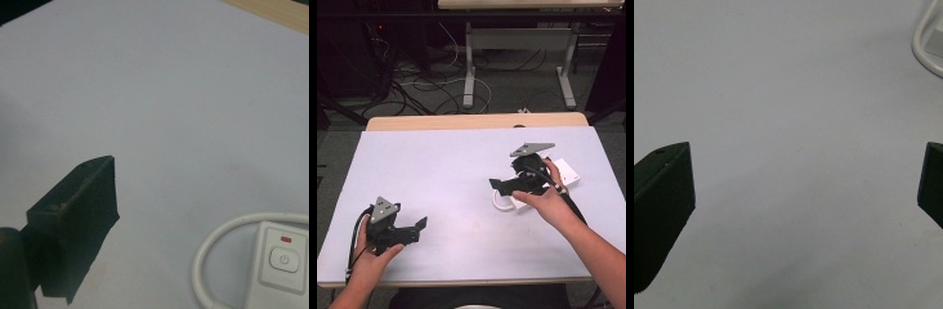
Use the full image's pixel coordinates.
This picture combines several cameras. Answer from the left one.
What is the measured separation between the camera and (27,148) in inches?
11.83

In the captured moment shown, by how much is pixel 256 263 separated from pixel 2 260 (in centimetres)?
15.4

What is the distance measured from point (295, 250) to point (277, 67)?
21.7 centimetres

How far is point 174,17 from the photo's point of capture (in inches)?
15.79

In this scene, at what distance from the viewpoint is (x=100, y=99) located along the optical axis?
1.060 feet

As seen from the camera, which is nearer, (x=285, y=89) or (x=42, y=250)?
(x=42, y=250)

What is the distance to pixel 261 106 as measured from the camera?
275 millimetres

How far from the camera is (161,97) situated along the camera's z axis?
309 mm

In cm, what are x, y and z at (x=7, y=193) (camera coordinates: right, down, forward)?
(-13.1, 3.5, 27.3)

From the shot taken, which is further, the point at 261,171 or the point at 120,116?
the point at 120,116

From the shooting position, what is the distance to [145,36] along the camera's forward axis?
0.383 meters

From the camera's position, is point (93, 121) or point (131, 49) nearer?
point (93, 121)

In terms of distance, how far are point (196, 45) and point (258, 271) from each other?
11.07 inches

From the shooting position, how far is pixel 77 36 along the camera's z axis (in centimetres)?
40.8

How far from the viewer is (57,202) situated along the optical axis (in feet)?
0.232

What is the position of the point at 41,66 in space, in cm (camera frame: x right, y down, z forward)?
(-14.1, -11.3, 38.0)

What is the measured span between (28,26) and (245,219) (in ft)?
1.388
